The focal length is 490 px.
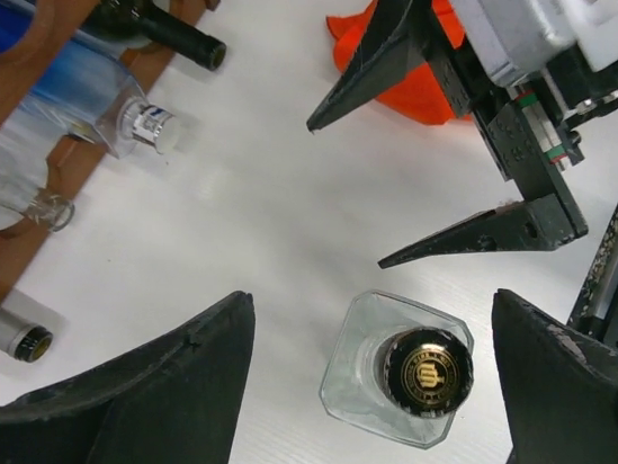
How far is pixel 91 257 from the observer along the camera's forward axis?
17.86 inches

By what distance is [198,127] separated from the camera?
1.568 ft

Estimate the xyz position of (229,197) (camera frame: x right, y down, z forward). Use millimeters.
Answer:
(-71, -31, 459)

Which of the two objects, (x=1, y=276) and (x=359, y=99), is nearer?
(x=359, y=99)

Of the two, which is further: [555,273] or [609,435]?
[555,273]

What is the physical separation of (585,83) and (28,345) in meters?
0.418

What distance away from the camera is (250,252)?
1.459 feet

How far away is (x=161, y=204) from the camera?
1.514ft

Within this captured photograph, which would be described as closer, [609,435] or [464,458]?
[609,435]

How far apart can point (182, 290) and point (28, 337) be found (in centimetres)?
11.5

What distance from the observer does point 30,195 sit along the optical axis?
0.429 m

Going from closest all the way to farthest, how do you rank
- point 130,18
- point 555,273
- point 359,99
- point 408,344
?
point 408,344
point 359,99
point 555,273
point 130,18

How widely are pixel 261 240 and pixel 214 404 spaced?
0.335 m

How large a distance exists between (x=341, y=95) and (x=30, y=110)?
29.8cm

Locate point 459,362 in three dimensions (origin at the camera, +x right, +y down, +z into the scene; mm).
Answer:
(45, 39, 140)

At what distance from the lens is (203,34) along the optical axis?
0.456 m

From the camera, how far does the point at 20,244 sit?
0.434 meters

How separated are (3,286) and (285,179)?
249 millimetres

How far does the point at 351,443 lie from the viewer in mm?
399

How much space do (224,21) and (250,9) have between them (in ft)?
0.096

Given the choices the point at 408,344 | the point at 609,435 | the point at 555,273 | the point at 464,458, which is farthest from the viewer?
the point at 555,273

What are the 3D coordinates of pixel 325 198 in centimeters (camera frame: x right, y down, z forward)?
(1.7, -3.0, 45.3)

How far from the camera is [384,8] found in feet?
0.709
